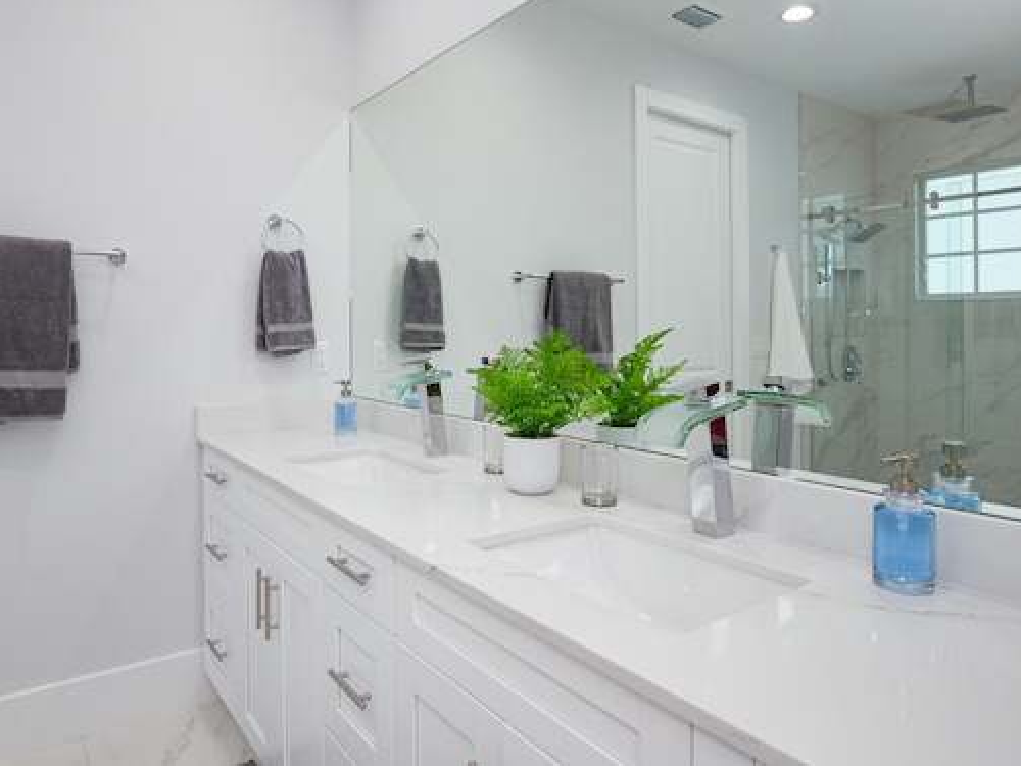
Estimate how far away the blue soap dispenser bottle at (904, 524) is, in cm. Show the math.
Edge pixels: (906, 453), (906, 594)
Actual size ≈ 18.2 cm
Size in the image = 594 - 453 = 141 px
Focal length ≈ 700 px
Distance from the camera = focal length · actual size / size in the image = 700 · 18.2 / 141 = 90.4 cm
